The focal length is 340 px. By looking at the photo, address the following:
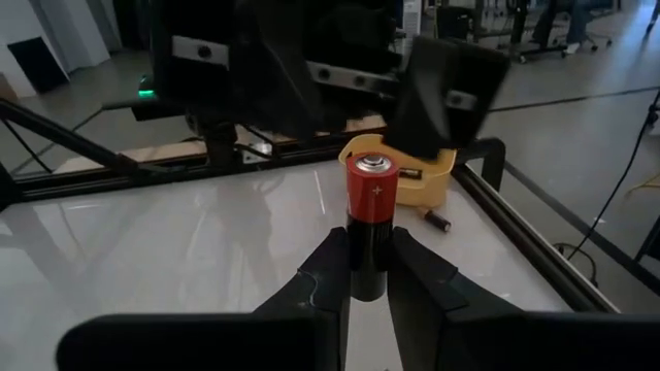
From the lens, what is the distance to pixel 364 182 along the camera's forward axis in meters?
0.088

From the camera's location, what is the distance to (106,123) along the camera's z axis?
10.707 feet

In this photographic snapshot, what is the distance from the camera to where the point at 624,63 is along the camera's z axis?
3.667 metres

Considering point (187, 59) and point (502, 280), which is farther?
point (502, 280)

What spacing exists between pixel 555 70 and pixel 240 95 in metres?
4.530

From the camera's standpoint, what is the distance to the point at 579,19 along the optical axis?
3924mm

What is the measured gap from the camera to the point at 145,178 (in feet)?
1.864

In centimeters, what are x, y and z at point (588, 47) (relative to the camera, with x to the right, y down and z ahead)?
(331.2, -180.2, 428.7)

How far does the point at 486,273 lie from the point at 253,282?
0.829ft

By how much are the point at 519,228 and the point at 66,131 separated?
658mm

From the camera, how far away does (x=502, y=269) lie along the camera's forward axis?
0.357 meters

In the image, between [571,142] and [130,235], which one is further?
[571,142]

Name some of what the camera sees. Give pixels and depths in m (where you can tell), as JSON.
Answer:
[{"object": "red-and-black battery", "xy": [370, 221], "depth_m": 0.093}, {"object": "yellow tray", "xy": [425, 178]}]

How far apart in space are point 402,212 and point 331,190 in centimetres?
11.9

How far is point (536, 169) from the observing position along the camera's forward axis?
82.10 inches

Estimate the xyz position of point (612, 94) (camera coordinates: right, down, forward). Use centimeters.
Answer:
(253.1, -84.1, 299.9)

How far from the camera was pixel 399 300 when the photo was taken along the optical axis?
0.085 m

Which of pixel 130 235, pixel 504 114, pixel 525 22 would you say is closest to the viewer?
pixel 130 235
